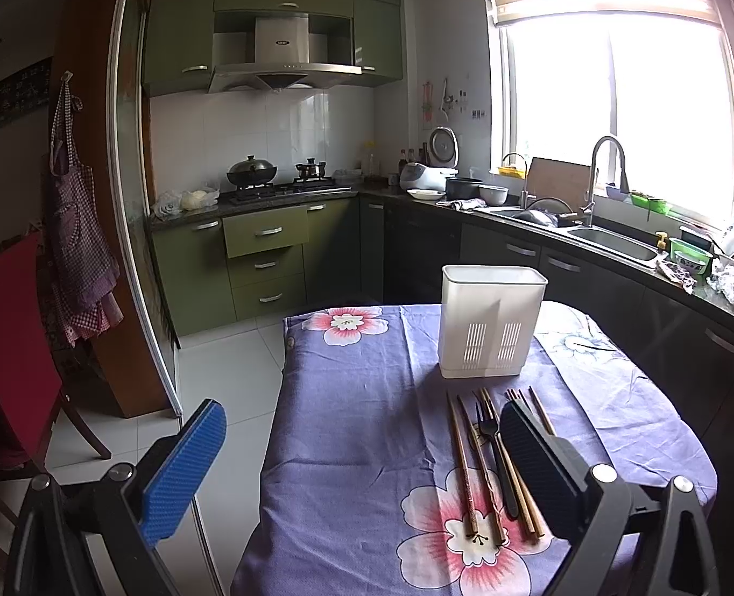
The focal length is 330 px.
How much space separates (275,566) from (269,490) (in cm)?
9.5

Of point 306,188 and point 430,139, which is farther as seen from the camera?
point 306,188

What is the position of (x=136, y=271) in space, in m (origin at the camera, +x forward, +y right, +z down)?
(1.117, -0.943, -0.119)

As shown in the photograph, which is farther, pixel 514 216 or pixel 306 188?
pixel 306 188

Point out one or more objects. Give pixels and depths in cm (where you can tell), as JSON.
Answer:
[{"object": "red chair", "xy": [9, 347]}, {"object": "white slotted utensil holder", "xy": [491, 321], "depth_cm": 43.0}, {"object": "black fork", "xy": [494, 444]}]

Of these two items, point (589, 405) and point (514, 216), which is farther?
point (514, 216)

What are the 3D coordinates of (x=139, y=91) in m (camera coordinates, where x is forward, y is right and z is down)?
(1.286, -1.293, -1.209)

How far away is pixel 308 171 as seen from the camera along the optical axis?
6.846ft

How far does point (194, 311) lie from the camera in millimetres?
1789

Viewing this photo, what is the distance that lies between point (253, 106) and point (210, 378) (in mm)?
1841

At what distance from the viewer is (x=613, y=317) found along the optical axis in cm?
83.0

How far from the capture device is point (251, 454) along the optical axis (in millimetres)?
1154

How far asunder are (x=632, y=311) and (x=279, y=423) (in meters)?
0.996

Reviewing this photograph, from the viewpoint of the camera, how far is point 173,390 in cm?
124.1

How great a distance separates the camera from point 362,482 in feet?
1.042

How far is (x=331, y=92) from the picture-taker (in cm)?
222.1

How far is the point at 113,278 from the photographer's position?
992mm

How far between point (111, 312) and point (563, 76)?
246.1cm
